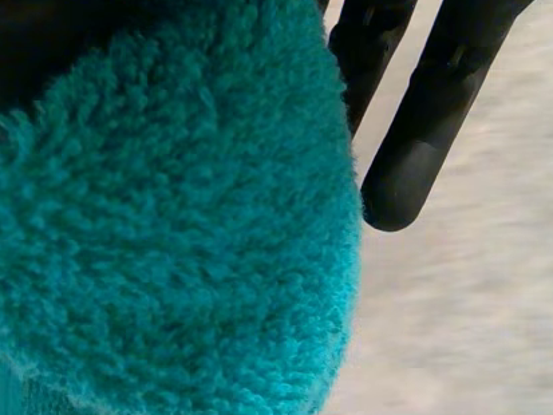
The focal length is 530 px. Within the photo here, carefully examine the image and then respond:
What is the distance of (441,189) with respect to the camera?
571mm

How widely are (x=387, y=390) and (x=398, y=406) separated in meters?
0.018

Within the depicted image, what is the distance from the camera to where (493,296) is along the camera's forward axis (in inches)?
21.23

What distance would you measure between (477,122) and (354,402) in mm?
319

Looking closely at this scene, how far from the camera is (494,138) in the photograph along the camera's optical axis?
22.43 inches

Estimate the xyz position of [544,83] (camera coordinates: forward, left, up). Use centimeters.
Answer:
(57.0, -27.5, 12.8)

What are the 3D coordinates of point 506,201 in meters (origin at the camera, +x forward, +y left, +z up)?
(0.554, -0.231, 0.006)

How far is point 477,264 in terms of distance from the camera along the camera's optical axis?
548 millimetres

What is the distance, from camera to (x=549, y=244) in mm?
539

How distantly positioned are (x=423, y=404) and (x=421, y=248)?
6.14 inches

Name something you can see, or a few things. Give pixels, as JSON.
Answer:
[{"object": "teal cloth", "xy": [141, 273]}]

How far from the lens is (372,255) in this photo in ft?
1.875

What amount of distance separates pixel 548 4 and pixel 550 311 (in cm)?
32.1

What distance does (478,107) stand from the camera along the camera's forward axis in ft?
1.901

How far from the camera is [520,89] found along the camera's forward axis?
0.574 meters
